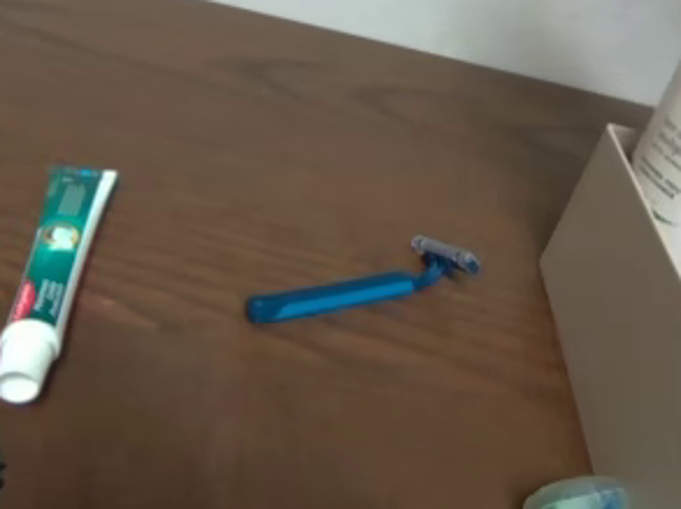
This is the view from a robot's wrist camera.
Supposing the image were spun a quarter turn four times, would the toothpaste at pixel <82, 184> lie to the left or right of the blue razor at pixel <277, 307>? left
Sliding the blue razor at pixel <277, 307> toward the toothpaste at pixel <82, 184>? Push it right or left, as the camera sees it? left
